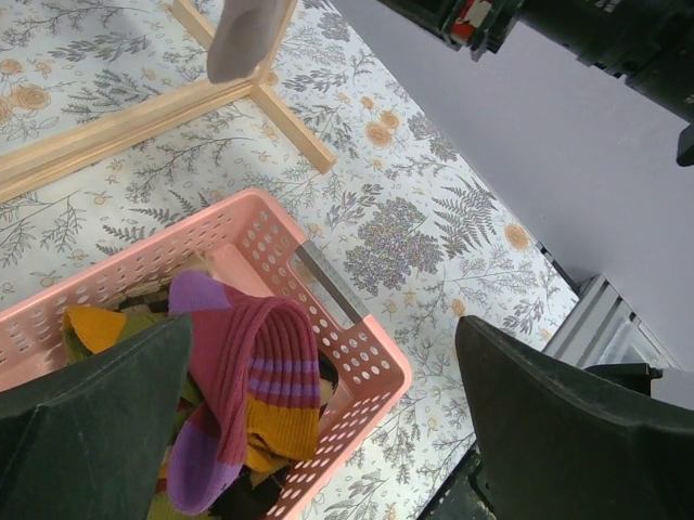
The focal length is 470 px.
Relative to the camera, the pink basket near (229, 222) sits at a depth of 16 inches.
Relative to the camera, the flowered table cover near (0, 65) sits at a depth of 17 inches.
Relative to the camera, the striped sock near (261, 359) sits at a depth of 16 inches.
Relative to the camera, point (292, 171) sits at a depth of 21 inches.
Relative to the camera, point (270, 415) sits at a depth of 15 inches.
